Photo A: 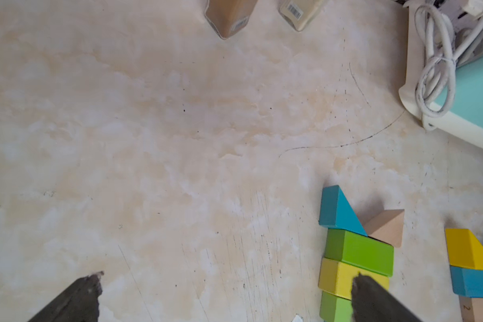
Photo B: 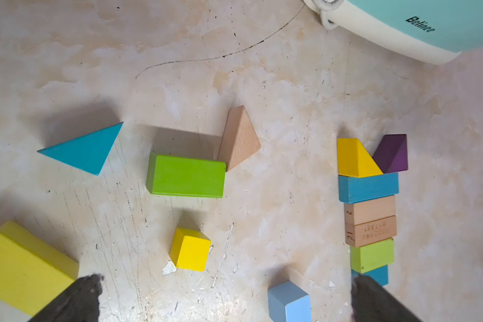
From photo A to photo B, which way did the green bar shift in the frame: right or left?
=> Left
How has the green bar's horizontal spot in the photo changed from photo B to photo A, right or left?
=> Right
